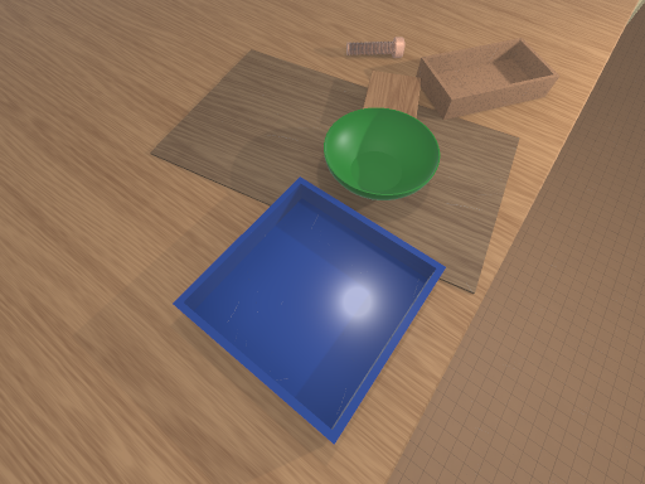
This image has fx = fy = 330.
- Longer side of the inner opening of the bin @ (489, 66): 136 mm
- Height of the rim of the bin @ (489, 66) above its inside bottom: 25 mm
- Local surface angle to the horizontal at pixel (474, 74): 0°
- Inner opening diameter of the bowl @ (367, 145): 114 mm
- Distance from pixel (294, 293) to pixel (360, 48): 352 mm
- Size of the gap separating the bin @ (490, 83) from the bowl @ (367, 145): 63 mm
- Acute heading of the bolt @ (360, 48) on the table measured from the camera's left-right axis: 3°
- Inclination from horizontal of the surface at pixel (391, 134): 43°
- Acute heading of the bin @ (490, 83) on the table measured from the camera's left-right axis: 17°
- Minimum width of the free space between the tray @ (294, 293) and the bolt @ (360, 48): 235 mm
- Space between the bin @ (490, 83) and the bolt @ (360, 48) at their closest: 42 mm
